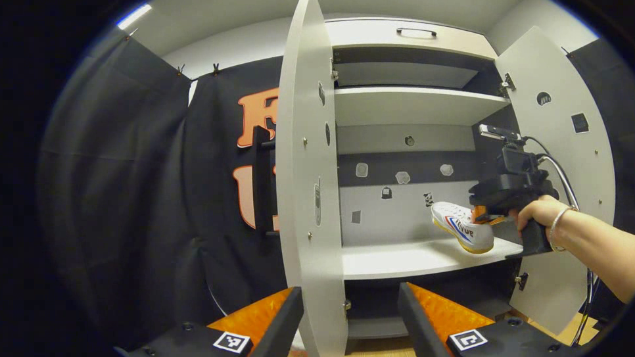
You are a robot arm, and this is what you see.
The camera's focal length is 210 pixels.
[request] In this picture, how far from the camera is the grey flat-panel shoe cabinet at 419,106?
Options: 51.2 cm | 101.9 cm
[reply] 51.2 cm
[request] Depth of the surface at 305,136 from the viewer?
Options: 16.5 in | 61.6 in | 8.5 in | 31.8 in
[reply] 8.5 in
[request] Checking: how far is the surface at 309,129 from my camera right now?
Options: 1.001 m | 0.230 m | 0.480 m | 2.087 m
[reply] 0.230 m
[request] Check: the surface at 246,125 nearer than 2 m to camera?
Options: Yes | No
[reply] Yes
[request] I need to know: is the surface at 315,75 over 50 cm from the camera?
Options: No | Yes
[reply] No
